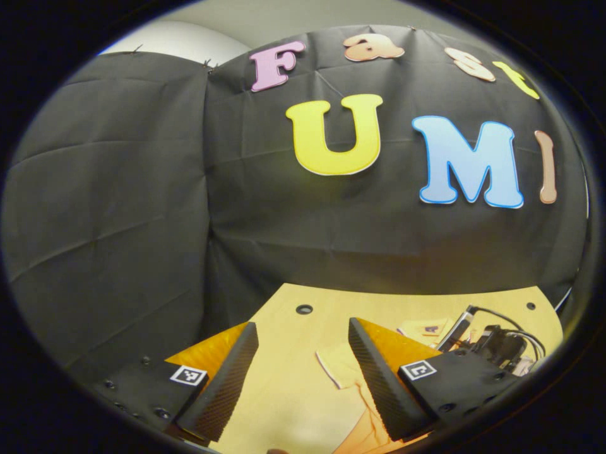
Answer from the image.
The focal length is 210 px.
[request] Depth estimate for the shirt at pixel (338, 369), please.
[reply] The camera sees the shirt at pixel (338, 369) at a depth of 0.361 m.
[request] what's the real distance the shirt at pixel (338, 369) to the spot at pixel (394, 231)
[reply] The Euclidean distance from the shirt at pixel (338, 369) to the spot at pixel (394, 231) measures 0.503 m.
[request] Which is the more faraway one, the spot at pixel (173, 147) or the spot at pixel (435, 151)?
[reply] Of the pair the spot at pixel (173, 147) and the spot at pixel (435, 151), the one farther out is the spot at pixel (173, 147).
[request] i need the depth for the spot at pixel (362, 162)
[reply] The estimated depth of the spot at pixel (362, 162) from the camera is 0.644 m.
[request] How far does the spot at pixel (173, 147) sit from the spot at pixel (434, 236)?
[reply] The spot at pixel (434, 236) and the spot at pixel (173, 147) are 1.152 m apart.
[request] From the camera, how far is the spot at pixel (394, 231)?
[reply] The z-distance from the camera to the spot at pixel (394, 231) is 0.623 m.
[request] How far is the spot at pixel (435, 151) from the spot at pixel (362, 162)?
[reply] Straight-line distance, the spot at pixel (435, 151) to the spot at pixel (362, 162): 0.273 m.
